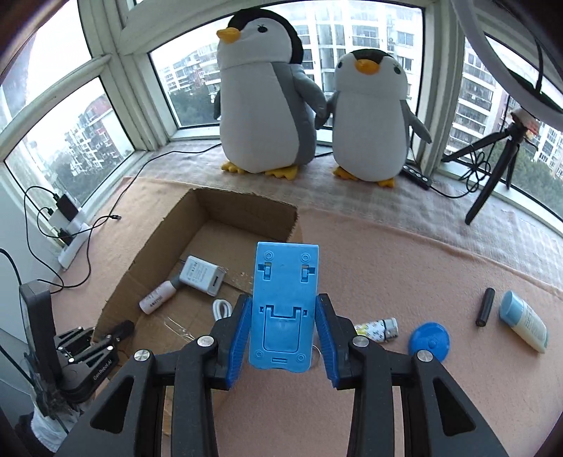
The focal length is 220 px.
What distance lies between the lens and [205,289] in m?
0.23

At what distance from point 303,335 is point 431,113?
0.37 metres

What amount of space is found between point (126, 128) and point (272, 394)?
745 mm

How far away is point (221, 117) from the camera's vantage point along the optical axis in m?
0.33

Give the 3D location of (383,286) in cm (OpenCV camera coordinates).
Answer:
(11.7, 4.9, 23.0)

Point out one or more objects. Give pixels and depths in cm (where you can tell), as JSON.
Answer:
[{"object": "black cylinder", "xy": [485, 306]}, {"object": "blue cap", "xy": [511, 306]}, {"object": "orange cloth", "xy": [404, 274], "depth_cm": 23.3}, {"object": "patterned lighter", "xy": [378, 329], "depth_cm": 19.4}, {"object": "blue phone stand", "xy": [283, 309], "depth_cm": 11.5}, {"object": "cardboard box", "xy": [246, 207], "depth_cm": 26.6}]

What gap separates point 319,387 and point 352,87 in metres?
0.36

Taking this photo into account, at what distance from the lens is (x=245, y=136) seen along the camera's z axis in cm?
32.0

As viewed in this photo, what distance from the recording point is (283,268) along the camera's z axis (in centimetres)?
12.1

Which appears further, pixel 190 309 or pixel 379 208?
pixel 379 208

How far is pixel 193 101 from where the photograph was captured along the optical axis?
18.47 inches

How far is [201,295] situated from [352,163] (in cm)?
28.8

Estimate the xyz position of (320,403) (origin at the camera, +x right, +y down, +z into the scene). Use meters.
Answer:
(0.037, 0.157, 0.169)

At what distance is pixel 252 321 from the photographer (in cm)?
11.5

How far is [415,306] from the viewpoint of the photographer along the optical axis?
0.21 metres

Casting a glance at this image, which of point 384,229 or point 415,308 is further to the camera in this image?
point 384,229

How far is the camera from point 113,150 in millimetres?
464

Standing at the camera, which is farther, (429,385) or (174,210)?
(174,210)
